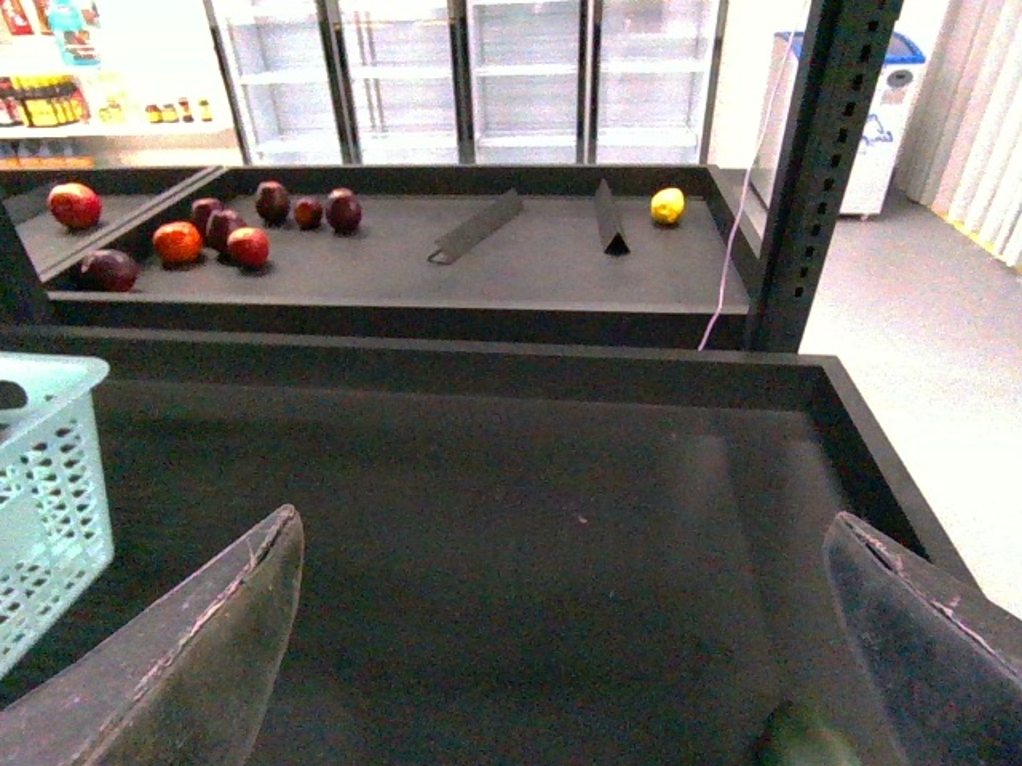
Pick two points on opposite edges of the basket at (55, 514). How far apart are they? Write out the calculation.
Physical span ≈ 21.3 cm
Edges: (56, 358), (56, 618)
Apparent span = 618 − 358 = 260 px
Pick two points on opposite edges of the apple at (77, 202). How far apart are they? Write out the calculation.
Physical span ≈ 9.8 cm
Edges: (59, 221), (90, 190)
Apparent span = √((90 − 59)² + (221 − 190)²) = 44 px
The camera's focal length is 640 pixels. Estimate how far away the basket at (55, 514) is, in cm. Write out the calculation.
Distance from the camera = focal length × physical span ÷ apparent span = 640 × 21.3 ÷ 260 = 52.4 cm
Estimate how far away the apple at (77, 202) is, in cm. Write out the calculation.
Distance from the camera = focal length × physical span ÷ apparent span = 640 × 9.8 ÷ 44 = 142.5 cm
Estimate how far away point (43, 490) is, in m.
0.480
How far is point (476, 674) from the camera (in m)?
0.506
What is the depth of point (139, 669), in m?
0.065
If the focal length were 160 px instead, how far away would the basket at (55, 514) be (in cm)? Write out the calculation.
Distance from the camera = focal length × physical span ÷ apparent span = 160 × 21.3 ÷ 260 = 13.1 cm
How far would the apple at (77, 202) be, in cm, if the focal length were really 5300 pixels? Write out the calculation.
Distance from the camera = focal length × physical span ÷ apparent span = 5300 × 9.8 ÷ 44 = 1180.5 cm
